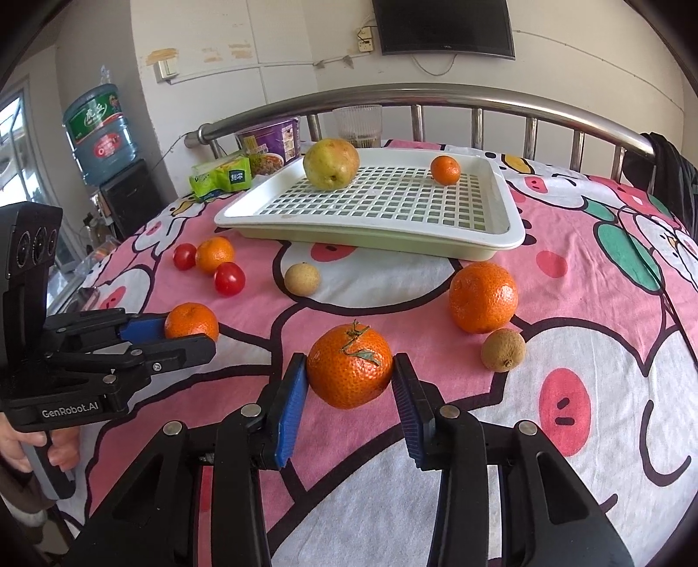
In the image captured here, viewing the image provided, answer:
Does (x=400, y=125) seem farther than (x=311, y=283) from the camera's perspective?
Yes

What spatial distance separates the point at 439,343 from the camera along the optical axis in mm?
158

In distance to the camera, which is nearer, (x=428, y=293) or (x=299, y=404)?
(x=299, y=404)

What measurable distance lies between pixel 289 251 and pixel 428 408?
0.213 metres

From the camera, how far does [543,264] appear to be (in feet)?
0.643

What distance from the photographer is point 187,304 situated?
152 millimetres

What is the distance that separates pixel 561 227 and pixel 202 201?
548 millimetres

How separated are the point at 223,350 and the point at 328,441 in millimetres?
102

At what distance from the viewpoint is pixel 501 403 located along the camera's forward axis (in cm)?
12.1

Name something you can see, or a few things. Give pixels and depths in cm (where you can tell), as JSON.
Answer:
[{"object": "stemmed mandarin", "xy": [350, 365], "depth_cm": 10.0}, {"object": "blue water jug", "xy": [98, 132]}, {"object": "clear ribbed glass", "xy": [357, 124]}]

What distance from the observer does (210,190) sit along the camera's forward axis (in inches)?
15.96

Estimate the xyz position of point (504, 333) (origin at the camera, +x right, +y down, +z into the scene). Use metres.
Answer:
(0.088, 0.024, 0.130)

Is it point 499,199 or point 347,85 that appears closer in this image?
point 499,199

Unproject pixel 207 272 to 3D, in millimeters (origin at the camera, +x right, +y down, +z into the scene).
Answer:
(-135, -18, 235)

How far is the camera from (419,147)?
19.41 inches

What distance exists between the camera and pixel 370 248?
0.792 feet

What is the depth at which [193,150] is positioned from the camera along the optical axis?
0.806 m

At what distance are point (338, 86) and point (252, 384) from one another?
1827 mm
